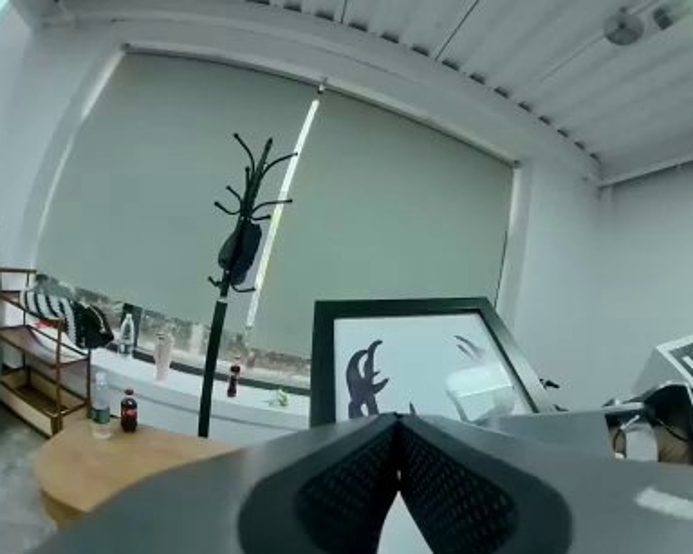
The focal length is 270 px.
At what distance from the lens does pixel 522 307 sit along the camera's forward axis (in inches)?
72.41

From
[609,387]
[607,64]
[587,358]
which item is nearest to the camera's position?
[607,64]

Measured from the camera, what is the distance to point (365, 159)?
6.312 feet

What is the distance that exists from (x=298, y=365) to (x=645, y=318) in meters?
2.970

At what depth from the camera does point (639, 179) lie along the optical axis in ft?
5.508

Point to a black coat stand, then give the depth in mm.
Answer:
(213, 350), 1208 mm

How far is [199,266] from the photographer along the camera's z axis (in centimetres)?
173.0

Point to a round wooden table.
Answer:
(112, 468)

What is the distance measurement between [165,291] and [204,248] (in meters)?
0.389

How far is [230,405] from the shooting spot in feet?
4.942

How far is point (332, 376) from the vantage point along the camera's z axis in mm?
167

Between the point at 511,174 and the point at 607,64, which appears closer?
the point at 607,64

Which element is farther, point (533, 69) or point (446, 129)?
point (446, 129)

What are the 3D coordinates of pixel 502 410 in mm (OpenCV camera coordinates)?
(95, 85, 141)

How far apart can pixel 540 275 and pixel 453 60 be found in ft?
6.145

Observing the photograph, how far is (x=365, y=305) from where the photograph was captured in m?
0.215

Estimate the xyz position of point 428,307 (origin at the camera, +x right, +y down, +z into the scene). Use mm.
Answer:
(66, 25, 213)

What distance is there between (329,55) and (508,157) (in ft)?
5.772

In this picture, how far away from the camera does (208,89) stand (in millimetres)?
1760
